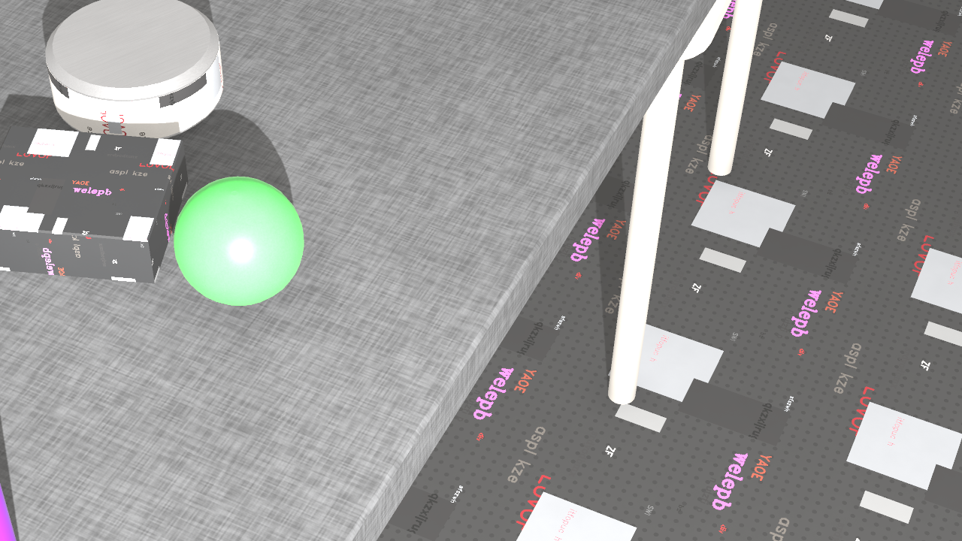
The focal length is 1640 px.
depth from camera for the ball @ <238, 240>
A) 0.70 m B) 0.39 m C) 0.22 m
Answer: A
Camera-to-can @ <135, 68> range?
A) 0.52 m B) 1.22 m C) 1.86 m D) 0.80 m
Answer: D
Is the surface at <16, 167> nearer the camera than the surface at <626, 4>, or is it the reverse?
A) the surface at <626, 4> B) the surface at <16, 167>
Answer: B
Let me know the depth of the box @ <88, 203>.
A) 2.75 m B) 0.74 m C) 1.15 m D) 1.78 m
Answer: B
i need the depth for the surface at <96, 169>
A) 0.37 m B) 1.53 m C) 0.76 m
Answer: C
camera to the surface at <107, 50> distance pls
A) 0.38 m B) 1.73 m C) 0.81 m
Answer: C
